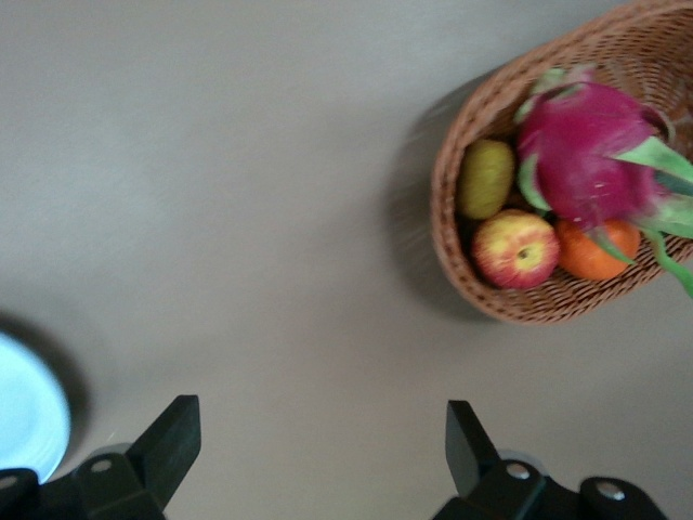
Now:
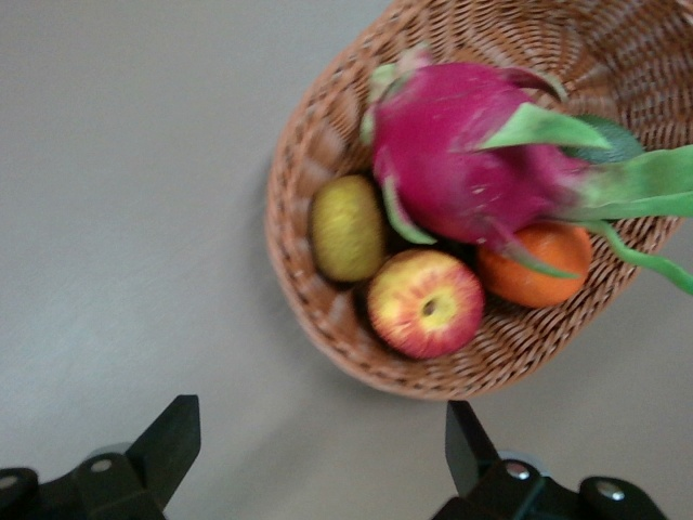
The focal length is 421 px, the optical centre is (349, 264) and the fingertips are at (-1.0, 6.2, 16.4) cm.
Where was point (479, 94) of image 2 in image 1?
[624, 119]
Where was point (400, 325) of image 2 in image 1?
[501, 259]
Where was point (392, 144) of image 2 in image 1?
[547, 132]
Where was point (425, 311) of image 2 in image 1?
[521, 255]
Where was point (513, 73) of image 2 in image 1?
[647, 110]
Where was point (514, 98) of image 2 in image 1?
[647, 130]
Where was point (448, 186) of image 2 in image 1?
[578, 176]
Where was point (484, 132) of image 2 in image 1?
[620, 148]
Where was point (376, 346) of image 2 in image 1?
[469, 267]
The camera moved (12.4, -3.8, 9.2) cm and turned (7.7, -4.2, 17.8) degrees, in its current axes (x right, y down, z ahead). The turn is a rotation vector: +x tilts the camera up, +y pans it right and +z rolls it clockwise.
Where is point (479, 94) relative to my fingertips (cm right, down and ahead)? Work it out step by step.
In image 1: (624, 119)
Lens distortion: small
Without the rotation = (624, 119) rotated by (-7.7, 4.2, -17.8) degrees = (605, 94)
Shift in x = 605 - 479 = 126 px
Pixels from centre = 605 - 349 = 256 px
Depth = (focal length * move right - pixels from centre * move ahead) / shift = (421 * 12.4 - 256 * 9.2) / 126 = (5220.4 - 2355.2) / 126 = 2865.2 / 126 = 22.7 cm
Right of the camera = (x - centre x) * depth / focal length = (479 - 349) * 22.7 / 421 = 7.0 cm
Down from the camera = (y - centre y) * depth / focal length = (94 - 264) * 22.7 / 421 = -9.2 cm
Offset = (right, down, depth) - fingertips = (7.0, -9.2, 22.7) - (-1.0, 6.2, 16.4) = (8.0, -15.4, 6.3) cm
Would closing now pinch that exact spot? no
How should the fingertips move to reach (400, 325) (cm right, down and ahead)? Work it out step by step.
In image 1: (501, 259)
Lens distortion: small
Without the rotation = (501, 259) rotated by (-7.7, 4.2, -17.8) degrees = (536, 263)
Shift in x = 536 - 400 = 136 px
Pixels from centre = 536 - 349 = 187 px
Depth = (focal length * move right - pixels from centre * move ahead) / shift = (421 * 12.4 - 187 * 9.2) / 136 = (5220.4 - 1720.4) / 136 = 3500 / 136 = 25.7 cm
Right of the camera = (x - centre x) * depth / focal length = (400 - 349) * 25.7 / 421 = 3.1 cm
Down from the camera = (y - centre y) * depth / focal length = (325 - 264) * 25.7 / 421 = 3.7 cm
Offset = (right, down, depth) - fingertips = (3.1, 3.7, 25.7) - (-1.0, 6.2, 16.4) = (4.1, -2.5, 9.3) cm
Would closing now pinch that exact spot? no
